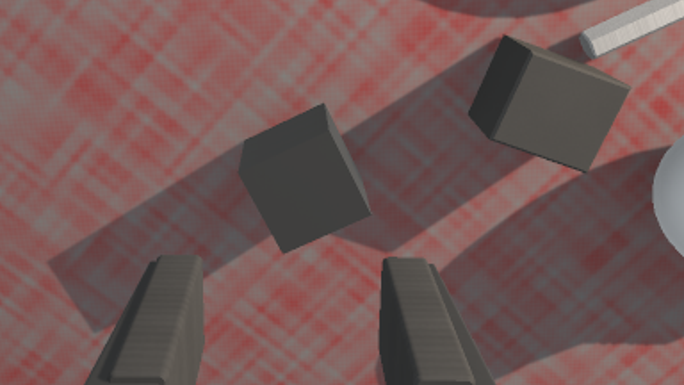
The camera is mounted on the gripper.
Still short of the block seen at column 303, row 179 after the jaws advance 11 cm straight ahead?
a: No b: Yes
a: No
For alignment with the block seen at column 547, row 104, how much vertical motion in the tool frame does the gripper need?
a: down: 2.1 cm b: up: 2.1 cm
b: up: 2.1 cm
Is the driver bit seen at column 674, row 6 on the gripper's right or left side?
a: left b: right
b: right
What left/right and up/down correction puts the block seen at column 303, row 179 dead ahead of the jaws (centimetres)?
Right: 0.3 cm, then up: 0.0 cm
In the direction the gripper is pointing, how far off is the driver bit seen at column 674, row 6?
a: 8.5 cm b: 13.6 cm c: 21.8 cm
a: 8.5 cm
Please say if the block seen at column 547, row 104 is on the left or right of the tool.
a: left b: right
b: right
